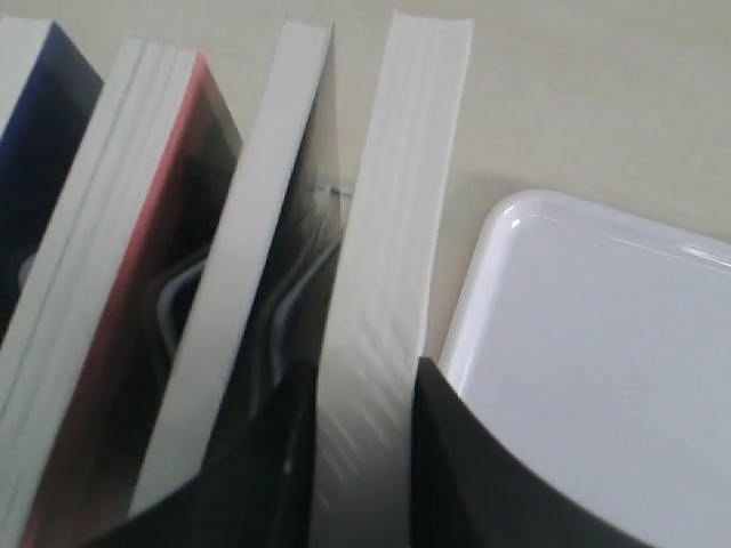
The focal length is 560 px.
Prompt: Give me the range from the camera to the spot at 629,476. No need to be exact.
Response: 286 millimeters

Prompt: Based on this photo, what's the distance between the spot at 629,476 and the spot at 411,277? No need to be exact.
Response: 246 millimeters

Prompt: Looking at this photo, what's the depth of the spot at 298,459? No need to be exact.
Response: 81 millimeters

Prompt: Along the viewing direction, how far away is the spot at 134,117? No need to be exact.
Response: 120 millimeters

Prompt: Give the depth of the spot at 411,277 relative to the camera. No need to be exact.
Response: 103 millimeters

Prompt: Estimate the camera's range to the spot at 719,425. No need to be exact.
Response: 289 millimeters

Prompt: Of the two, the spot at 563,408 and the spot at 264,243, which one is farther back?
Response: the spot at 563,408

